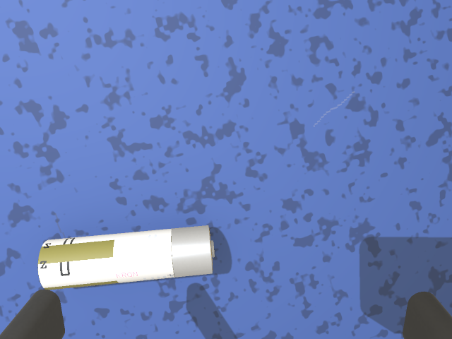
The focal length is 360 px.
Follow the gripper's pointing line: does it get within 30 mm of the battery? (yes/no)
no

Is the point at (123, 248) on the gripper's right or left side?
Should be left.

Are my fingertips within 200 mm of the point at (205, 295)? (yes/no)
yes

to get to the point at (69, 171), which way does the gripper go and how far on each axis
72 mm left, 13 mm up and 75 mm forward in the hand's frame.

Distance the end effector must still advance to draw even with the battery?
That'd be 53 mm.

